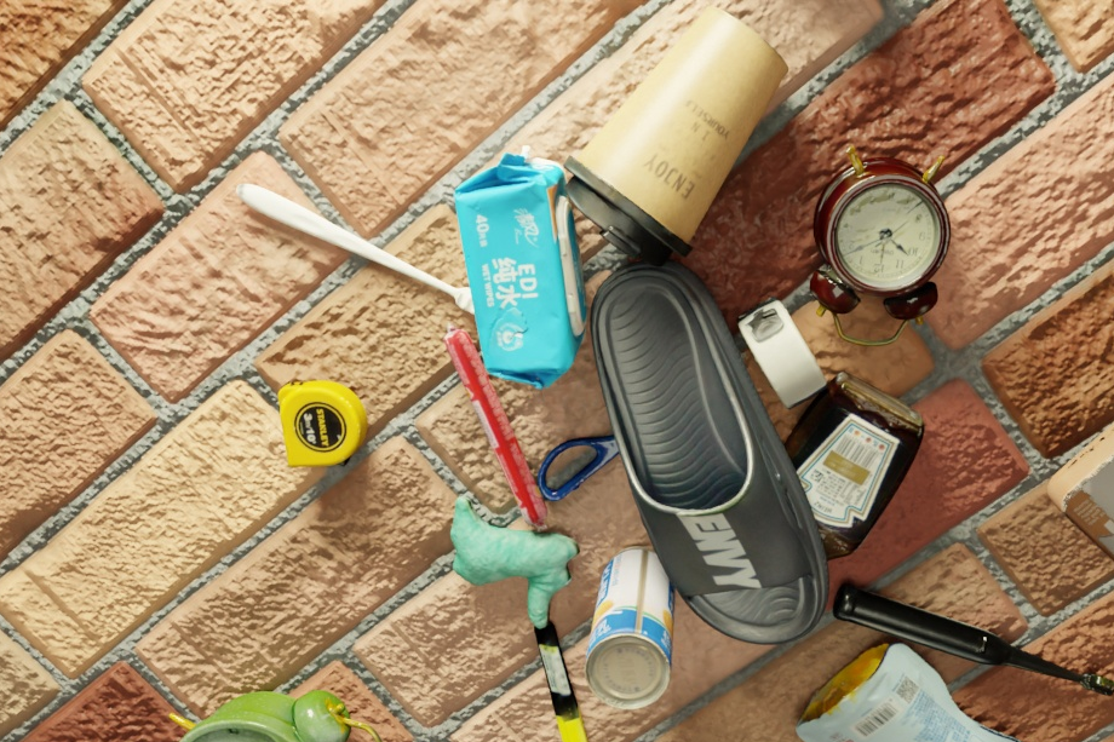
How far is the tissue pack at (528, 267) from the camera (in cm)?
68.5
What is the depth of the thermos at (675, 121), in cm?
66.2
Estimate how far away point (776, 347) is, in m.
0.692
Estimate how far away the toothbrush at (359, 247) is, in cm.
72.4
